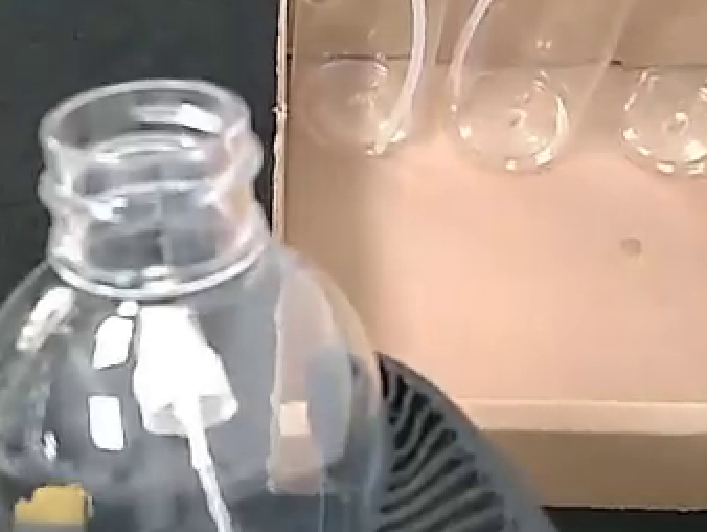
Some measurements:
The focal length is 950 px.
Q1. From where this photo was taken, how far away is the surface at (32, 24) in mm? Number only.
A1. 283

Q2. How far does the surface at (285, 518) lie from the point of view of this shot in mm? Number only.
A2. 95

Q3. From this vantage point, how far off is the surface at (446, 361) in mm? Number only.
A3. 249

